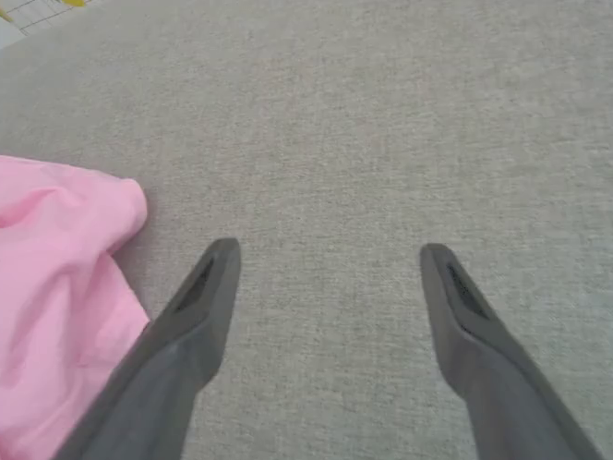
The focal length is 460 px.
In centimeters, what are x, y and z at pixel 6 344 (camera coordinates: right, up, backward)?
(-12.4, -4.7, -19.0)

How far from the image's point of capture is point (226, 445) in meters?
0.184

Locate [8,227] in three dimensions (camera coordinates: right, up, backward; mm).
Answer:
(-160, 1, -245)

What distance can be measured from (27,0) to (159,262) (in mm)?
1177

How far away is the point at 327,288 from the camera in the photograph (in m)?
0.187

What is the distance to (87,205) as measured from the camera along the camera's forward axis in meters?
0.229

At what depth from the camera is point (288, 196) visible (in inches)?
8.44

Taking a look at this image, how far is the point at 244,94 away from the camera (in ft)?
0.849

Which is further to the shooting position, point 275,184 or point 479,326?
point 275,184

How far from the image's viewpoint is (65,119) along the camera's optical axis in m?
0.341

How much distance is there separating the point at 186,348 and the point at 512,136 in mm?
152

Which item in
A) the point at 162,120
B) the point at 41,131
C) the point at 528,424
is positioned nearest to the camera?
the point at 528,424

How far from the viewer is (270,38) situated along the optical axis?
0.890 ft

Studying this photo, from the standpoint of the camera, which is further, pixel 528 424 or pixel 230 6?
pixel 230 6

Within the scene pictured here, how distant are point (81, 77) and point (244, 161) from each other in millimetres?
214

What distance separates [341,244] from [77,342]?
0.413ft

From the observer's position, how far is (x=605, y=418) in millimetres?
133

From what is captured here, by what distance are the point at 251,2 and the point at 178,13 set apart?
0.073 meters

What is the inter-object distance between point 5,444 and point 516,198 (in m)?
0.222

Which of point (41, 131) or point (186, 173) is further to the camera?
point (41, 131)

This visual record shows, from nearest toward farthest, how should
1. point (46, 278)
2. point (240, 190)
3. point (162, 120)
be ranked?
point (46, 278) → point (240, 190) → point (162, 120)

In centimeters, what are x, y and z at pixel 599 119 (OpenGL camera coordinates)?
(10.8, 4.1, -16.4)

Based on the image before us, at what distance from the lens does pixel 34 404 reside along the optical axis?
189 millimetres
